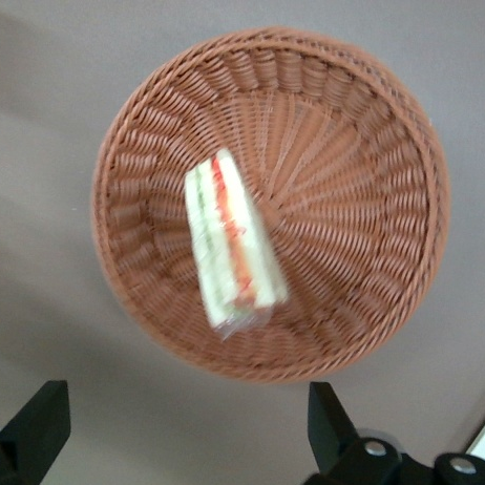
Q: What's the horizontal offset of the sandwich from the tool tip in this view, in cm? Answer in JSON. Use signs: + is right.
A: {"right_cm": 2.0}
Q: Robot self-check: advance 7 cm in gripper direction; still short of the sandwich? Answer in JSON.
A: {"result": true}
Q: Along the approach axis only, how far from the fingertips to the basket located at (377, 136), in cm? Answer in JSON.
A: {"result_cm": 19.4}
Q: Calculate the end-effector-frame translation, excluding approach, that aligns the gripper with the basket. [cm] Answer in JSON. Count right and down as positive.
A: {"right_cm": 14.2, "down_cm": -12.1}
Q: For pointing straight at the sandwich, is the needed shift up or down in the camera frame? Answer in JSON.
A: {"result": "up"}
